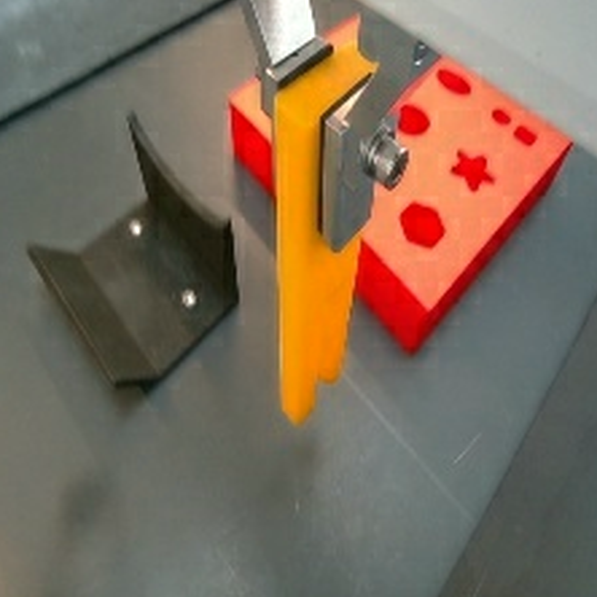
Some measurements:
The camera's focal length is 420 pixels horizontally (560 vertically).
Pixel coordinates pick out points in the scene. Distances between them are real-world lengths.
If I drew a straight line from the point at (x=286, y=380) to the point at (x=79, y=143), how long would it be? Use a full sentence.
The real-world distance between the point at (x=286, y=380) and the point at (x=79, y=143) is approximately 329mm.
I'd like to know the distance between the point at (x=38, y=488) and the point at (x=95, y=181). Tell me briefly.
Straight-line distance, the point at (x=38, y=488) to the point at (x=95, y=181): 214mm.
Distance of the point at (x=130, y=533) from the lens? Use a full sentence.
Relative to the camera, the point at (x=130, y=533) sits at a depth of 268mm.
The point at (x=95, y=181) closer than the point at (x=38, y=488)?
no
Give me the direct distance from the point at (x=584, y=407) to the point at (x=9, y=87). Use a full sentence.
The distance from the point at (x=584, y=407) to the point at (x=9, y=87) is 553mm.
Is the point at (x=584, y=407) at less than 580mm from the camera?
yes
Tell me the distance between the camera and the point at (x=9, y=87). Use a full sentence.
The camera is separated from the point at (x=9, y=87) by 421mm.
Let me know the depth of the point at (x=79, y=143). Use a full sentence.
Measured from the camera, the point at (x=79, y=143) is 415mm away.
